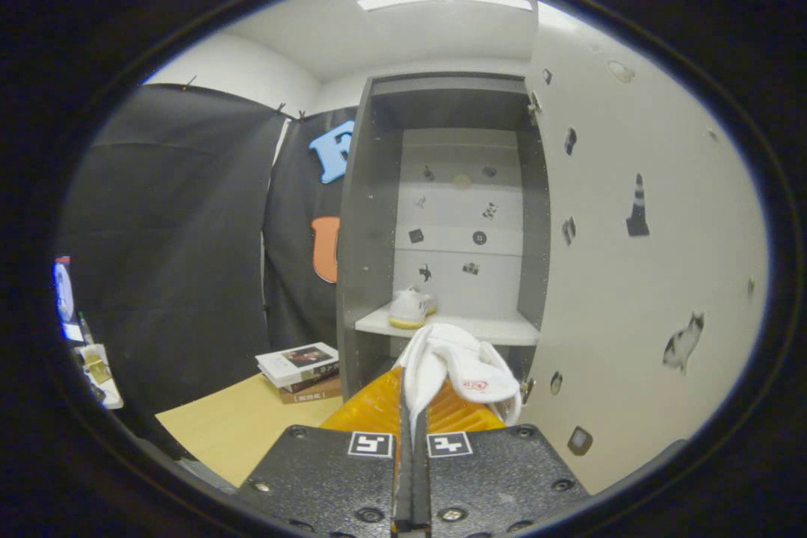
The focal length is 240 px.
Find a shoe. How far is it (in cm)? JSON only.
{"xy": [412, 307], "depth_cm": 40.5}
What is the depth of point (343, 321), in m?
0.418
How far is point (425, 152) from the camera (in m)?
0.638
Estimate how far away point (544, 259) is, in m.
0.415
